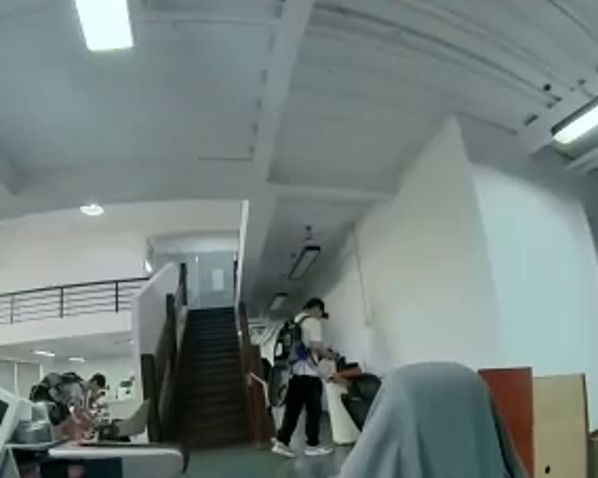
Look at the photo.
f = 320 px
At what distance from the camera does the surface at (x=531, y=281) appear? Reply in plain English.
Answer: About 1.84 m.
Depth to the garment at (x=434, y=441), please. Reply in plain English.
Answer: Its depth is about 0.40 m.
What is the distance between the camera and the surface at (x=238, y=380)? Reply in plain English.
Answer: I'd say 5.28 m.
